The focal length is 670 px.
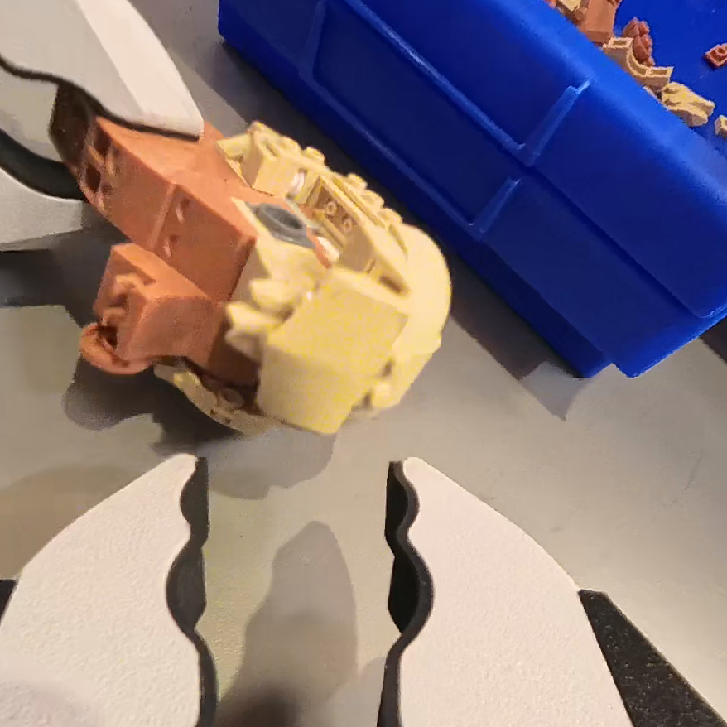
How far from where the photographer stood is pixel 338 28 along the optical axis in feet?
0.719

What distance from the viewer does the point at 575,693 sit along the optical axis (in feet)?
0.242

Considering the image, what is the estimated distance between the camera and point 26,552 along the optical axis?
0.461 ft

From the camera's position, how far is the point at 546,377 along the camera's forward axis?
0.769ft

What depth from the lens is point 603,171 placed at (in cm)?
18.8

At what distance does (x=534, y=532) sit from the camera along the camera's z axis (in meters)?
0.196

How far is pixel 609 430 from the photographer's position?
0.231 m
